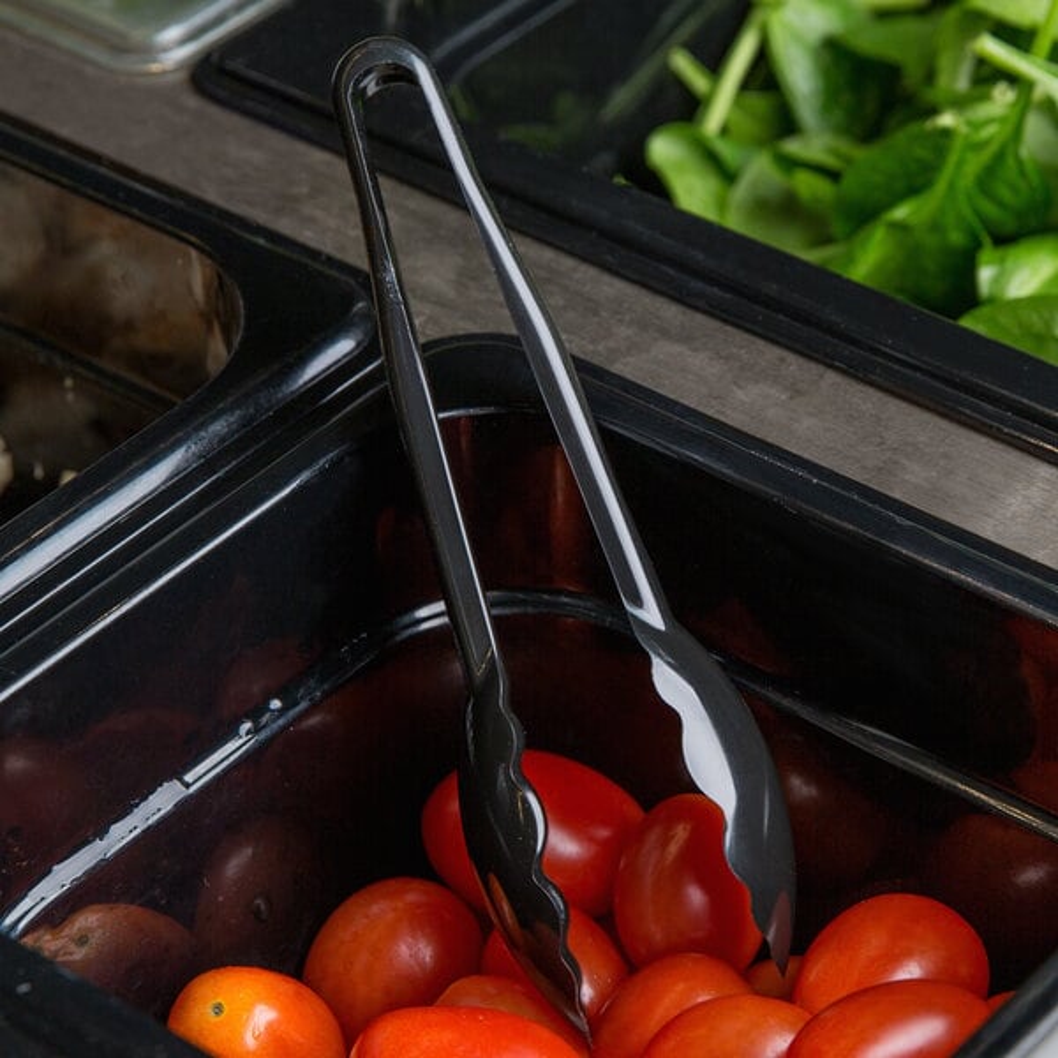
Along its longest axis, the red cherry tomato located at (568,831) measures 3.7 centimetres.
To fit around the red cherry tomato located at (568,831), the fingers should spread 2.6 centimetres.
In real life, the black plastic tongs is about 15.7 centimetres long.
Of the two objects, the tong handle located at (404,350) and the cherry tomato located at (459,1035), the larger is the tong handle.
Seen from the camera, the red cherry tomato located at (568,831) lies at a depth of 47.2 centimetres.
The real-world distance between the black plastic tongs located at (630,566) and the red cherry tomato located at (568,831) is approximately 5.2 centimetres.
